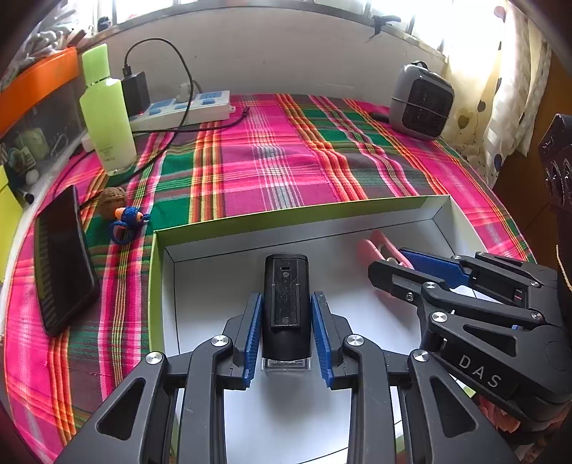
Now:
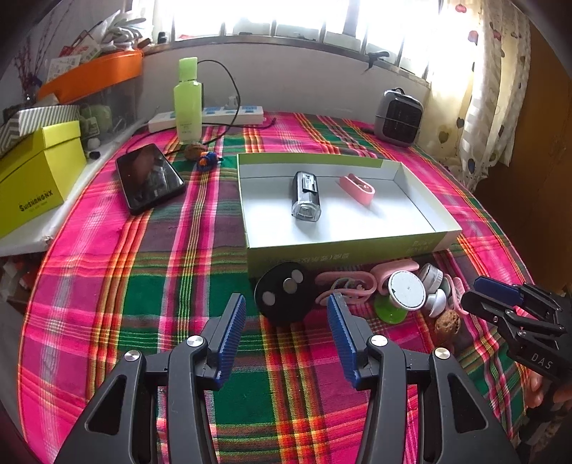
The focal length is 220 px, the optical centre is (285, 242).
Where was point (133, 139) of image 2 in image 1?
[68, 165]
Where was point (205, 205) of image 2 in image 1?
[125, 333]
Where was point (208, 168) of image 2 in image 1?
[130, 237]
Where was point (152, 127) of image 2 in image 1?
[86, 146]
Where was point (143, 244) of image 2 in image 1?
[73, 395]
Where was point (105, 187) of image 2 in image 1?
[28, 270]
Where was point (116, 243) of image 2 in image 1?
[49, 383]
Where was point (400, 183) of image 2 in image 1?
[441, 223]
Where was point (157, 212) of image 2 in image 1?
[74, 337]
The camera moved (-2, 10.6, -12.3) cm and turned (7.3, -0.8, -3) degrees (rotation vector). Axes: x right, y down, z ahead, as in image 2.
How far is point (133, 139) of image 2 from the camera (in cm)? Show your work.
Same point in image 1: (68, 165)
Lens distortion: too large to triangulate
Estimated depth ~ 35.4 cm
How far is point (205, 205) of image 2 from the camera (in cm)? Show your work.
Same point in image 1: (125, 333)
Lens distortion: too large to triangulate
Estimated depth ~ 22.1 cm
